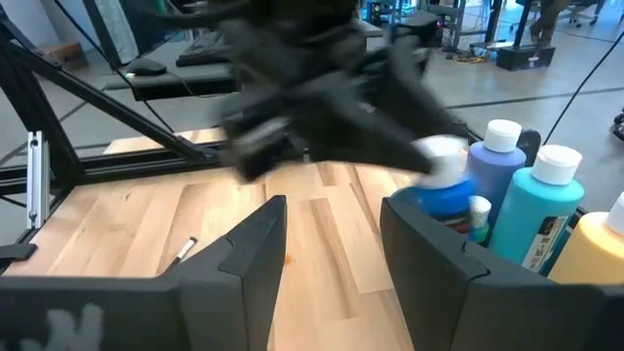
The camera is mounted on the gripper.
### What's the planar correction from the current tool axis to the yellow bottle at (x=590, y=262)? [millimeters]
Right: 192 mm, then down: 81 mm.

### How long is a straight line from the fingertips to the large teal bottle at (x=544, y=194)? [millimeters]
223 mm.

### Would you say the white cap at (x=558, y=160) is left or right of the gripper?
Right.

### Along the line the hand is pointing, how far ahead of the fingertips does the white cap at (x=558, y=160) lie? [millimeters]
136 mm.

